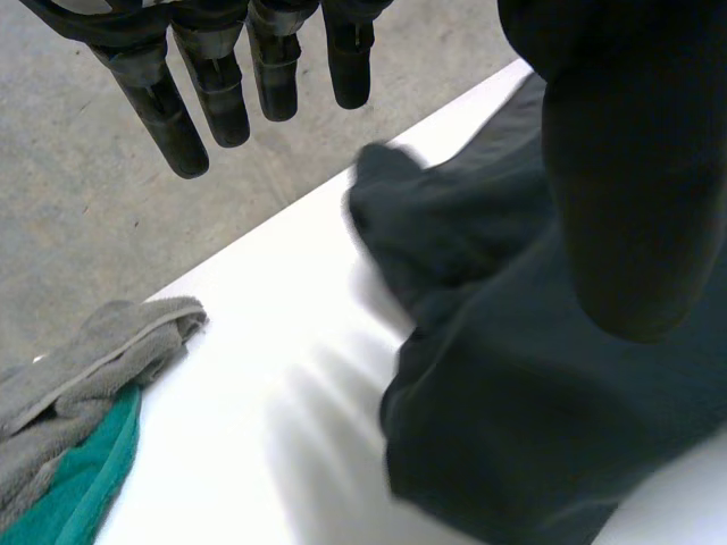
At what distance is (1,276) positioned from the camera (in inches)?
23.15

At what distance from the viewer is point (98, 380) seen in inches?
14.13

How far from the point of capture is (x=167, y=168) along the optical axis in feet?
2.132

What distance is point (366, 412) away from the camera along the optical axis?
264 mm
